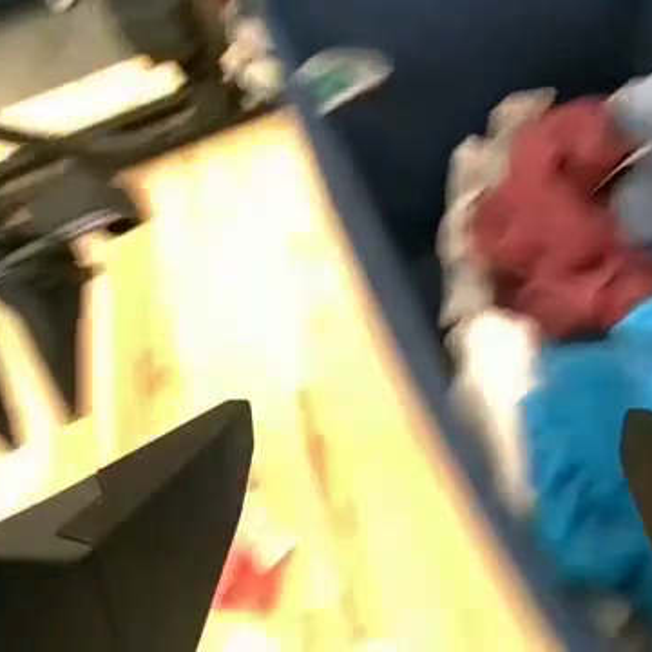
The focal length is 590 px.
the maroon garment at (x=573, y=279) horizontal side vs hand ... right
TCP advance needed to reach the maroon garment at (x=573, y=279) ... 184 millimeters
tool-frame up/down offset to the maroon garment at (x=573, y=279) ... down: 22 millimeters
